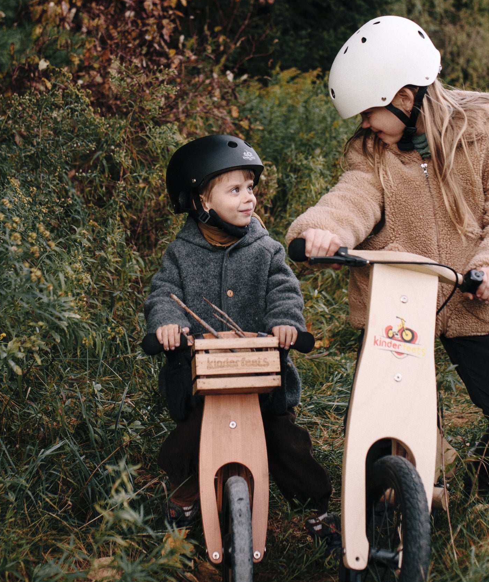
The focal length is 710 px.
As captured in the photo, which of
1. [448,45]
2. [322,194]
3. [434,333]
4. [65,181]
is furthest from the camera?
[448,45]

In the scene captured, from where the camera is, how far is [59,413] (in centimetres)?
315

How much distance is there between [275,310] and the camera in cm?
271

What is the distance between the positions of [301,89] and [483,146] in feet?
14.5

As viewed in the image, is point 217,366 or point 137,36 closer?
point 217,366

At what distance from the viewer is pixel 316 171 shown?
17.2ft

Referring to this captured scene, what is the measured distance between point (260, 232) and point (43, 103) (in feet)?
6.21

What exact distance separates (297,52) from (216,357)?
22.7 feet

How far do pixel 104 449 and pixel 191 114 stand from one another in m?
2.84

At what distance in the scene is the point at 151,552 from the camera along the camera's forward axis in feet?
8.16

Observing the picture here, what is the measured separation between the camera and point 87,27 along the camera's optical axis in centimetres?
520

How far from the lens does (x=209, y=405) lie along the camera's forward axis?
259cm

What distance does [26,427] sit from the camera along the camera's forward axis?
3221 mm

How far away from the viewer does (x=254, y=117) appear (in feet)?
19.1

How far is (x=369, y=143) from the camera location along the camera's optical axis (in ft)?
9.36

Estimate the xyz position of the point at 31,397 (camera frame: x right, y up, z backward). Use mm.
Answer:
(-1001, -501, -3320)

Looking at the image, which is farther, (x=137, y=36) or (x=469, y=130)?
(x=137, y=36)

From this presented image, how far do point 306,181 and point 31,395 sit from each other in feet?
9.33

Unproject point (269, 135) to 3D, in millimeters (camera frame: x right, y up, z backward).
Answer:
(201, 1241, -5642)

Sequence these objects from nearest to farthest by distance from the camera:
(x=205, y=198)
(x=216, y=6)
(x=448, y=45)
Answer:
(x=205, y=198), (x=216, y=6), (x=448, y=45)

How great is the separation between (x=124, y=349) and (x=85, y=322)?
0.35m

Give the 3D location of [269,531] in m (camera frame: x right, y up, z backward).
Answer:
(0.10, -0.99, -2.93)

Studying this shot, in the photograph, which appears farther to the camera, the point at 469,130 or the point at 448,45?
the point at 448,45
